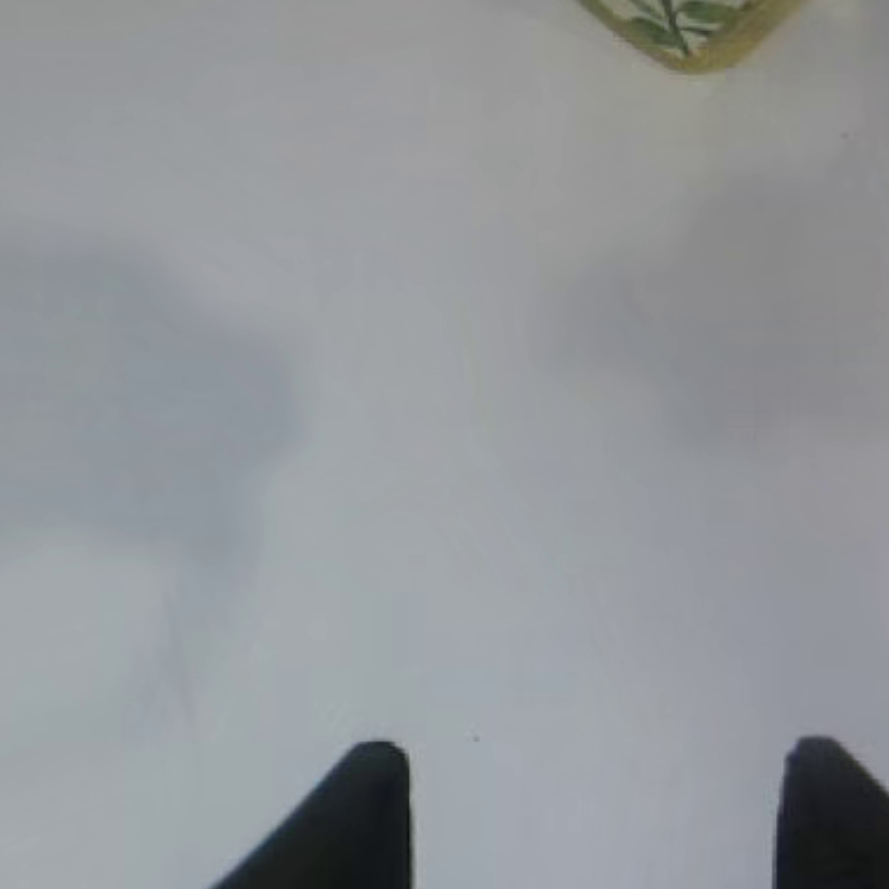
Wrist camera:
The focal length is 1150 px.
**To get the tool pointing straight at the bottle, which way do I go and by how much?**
Translate 0.7 inches to the right and 3.1 inches up.

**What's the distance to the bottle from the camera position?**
Estimated at 9.4 inches.

